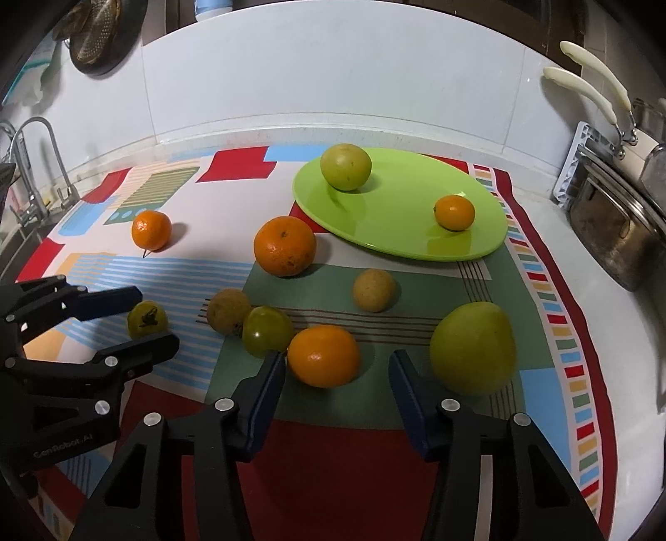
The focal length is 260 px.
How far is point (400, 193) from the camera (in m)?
0.253
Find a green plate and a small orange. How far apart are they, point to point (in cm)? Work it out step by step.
Green plate: pixel (389, 217), depth ≈ 22.3 cm
Small orange: pixel (322, 356), depth ≈ 11.2 cm
Gap in the image plane ≈ 10.8 cm
Depth gap = 22.3 − 11.2 = 11.1 cm
Straight-line distance = √(gap in the image plane² + depth gap²) = √(10.8² + 11.1²) = 15.5 cm
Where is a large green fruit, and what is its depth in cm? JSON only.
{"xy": [473, 346], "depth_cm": 9.9}
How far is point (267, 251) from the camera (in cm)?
15.6
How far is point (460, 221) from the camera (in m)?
0.198
